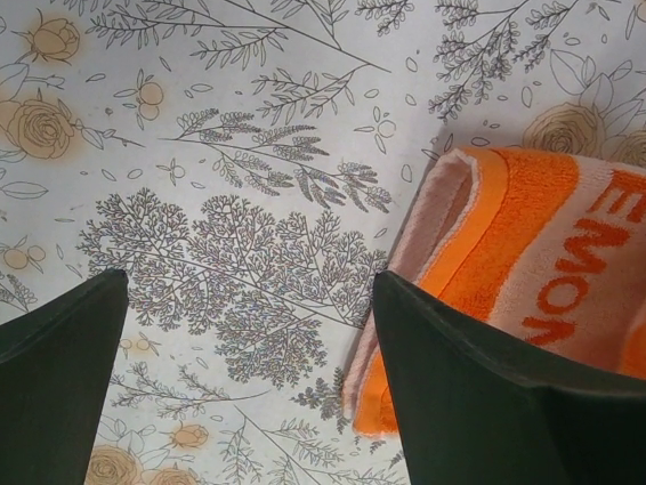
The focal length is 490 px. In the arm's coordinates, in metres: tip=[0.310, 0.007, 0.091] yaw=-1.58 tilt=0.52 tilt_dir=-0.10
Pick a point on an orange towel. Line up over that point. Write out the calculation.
Orange towel: pixel (576, 248)
Going straight down, the gripper lands at: (243, 192)
Gap right in the picture ~ 0.149 m
Gap up in the picture ~ -0.020 m
Picture right, in the arm's axes = (cos(yaw), sin(yaw)) = (cos(-1.58), sin(-1.58)) = (-0.009, -1.000)
Picture up, in the arm's axes = (-sin(yaw), cos(yaw)) = (1.000, -0.009)
Move = gap right * picture right + gap up * picture up = 0.149 * (-0.009, -1.000) + (-0.020) * (1.000, -0.009) = (-0.021, -0.149) m
New position = tip + move = (0.310, 0.007) + (-0.021, -0.149) = (0.289, -0.142) m
Distance to move = sqrt((-0.021)**2 + (-0.149)**2) = 0.150 m
Lined up already (within 0.02 m)? 0.150 >= 0.02, so no
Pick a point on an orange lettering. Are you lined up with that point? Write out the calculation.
Orange lettering: pixel (630, 183)
Going straight down, the gripper lands at: (243, 192)
Gap right in the picture ~ 0.171 m
Gap up in the picture ~ 0.010 m
Picture right, in the arm's axes = (cos(yaw), sin(yaw)) = (cos(-1.58), sin(-1.58)) = (-0.009, -1.000)
Picture up, in the arm's axes = (-sin(yaw), cos(yaw)) = (1.000, -0.009)
Move = gap right * picture right + gap up * picture up = 0.171 * (-0.009, -1.000) + 0.010 * (1.000, -0.009) = (0.008, -0.171) m
New position = tip + move = (0.310, 0.007) + (0.008, -0.171) = (0.318, -0.164) m
Distance to move = sqrt(0.008**2 + (-0.171)**2) = 0.171 m
Lined up (within 0.02 m)? 0.171 >= 0.02, so no
